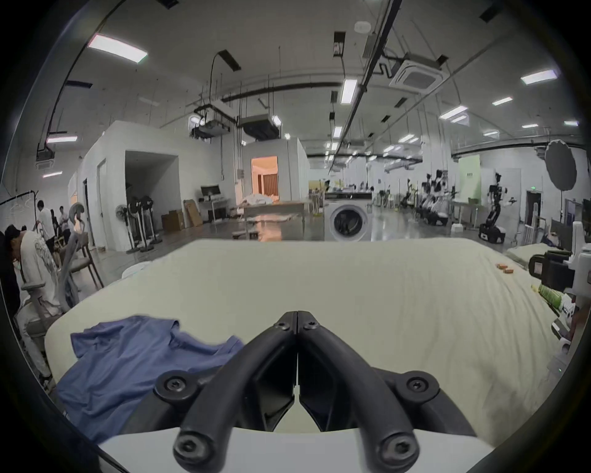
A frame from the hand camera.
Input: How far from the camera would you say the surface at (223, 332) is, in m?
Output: Its depth is about 0.338 meters.
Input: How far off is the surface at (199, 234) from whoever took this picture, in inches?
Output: The depth is 151.9 inches.
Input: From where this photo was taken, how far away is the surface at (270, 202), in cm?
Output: It's roughly 217.3 centimeters from the lens.
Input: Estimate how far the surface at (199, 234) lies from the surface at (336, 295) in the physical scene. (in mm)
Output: About 4204 millimeters.
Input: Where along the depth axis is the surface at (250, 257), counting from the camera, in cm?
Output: Roughly 79.6 centimeters from the viewpoint.
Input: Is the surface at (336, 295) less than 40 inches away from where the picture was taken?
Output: yes
